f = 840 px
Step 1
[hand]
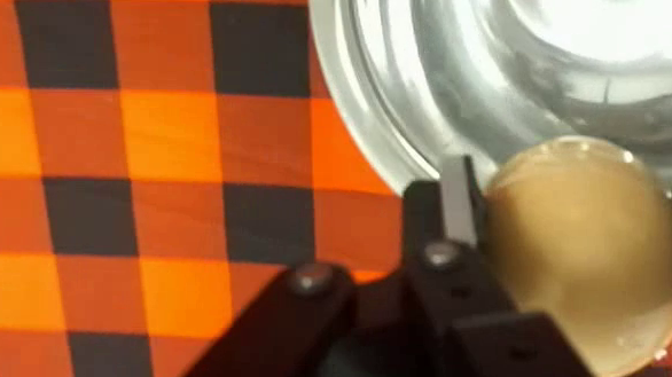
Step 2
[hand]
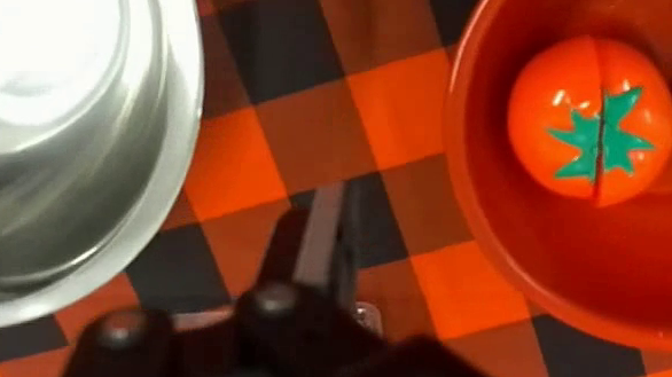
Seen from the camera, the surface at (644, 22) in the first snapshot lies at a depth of 30.7 cm.
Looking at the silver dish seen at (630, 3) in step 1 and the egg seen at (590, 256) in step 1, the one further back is the silver dish.
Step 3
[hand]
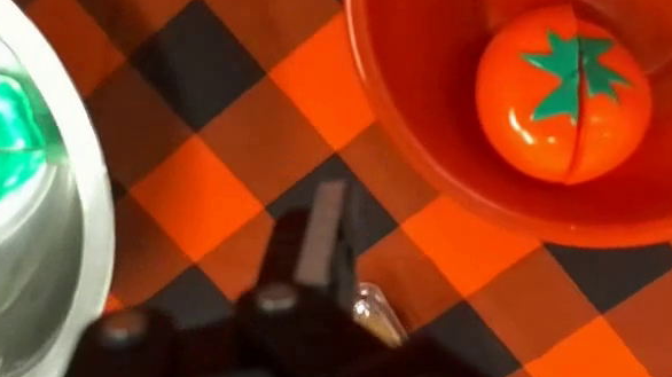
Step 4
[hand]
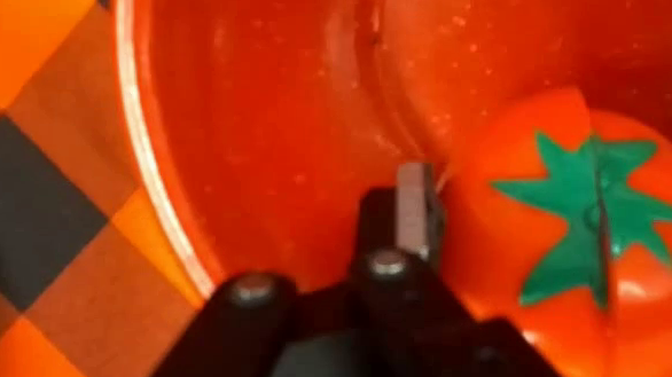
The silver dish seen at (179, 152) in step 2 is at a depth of 27.2 cm.
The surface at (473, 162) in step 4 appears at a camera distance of 15.9 cm.
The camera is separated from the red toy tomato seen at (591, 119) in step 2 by 27.4 cm.
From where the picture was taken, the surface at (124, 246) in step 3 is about 37.3 cm away.
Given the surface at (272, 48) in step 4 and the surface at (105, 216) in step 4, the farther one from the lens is the surface at (105, 216) in step 4.
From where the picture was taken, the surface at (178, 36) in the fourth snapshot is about 16.1 cm away.
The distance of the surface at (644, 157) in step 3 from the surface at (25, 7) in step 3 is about 24.4 cm.
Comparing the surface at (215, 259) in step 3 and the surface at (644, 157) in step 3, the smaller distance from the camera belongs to the surface at (644, 157) in step 3.
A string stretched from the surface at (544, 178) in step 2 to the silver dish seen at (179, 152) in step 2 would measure 12.5 cm.
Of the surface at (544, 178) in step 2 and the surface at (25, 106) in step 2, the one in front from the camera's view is the surface at (544, 178) in step 2.
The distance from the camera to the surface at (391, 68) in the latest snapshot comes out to 19.4 cm.
